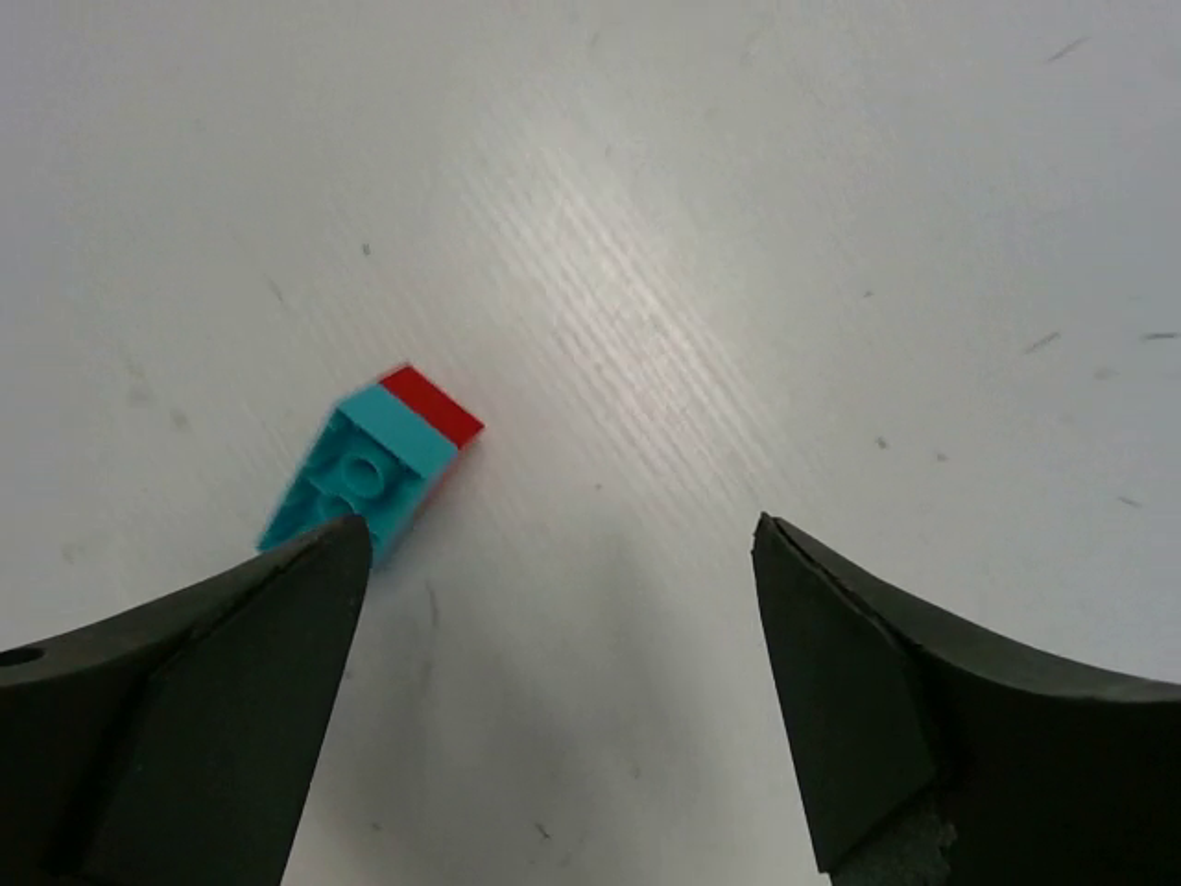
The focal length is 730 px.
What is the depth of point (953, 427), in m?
0.249
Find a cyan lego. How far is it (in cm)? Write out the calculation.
Pixel: (375, 462)
Edges: (307, 458), (406, 527)
Size in the image = √((406 − 307)² + (527 − 458)²) = 121 px
True size ≈ 3.3 cm
Distance = focal length × true size / size in the image = 730 × 3.3 / 121 = 19.9 cm
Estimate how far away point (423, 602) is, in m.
0.239
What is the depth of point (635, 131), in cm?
24.4
